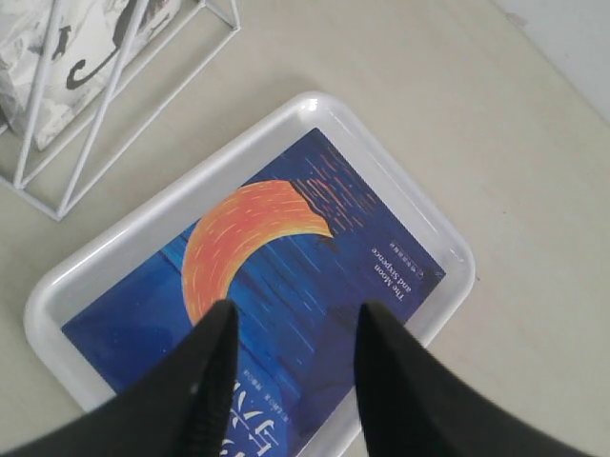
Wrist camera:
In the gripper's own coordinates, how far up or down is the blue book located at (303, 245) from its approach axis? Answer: Move the gripper 6 cm down.
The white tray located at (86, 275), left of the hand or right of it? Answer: I'd say left.
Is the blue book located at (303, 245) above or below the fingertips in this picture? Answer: The blue book located at (303, 245) appears above the fingertips in the picture.
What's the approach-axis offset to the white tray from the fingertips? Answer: Around 14 cm forward.
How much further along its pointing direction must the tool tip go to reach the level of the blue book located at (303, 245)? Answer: It's 19 cm.
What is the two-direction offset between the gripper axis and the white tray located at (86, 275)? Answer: Go 12 cm left and 6 cm down.
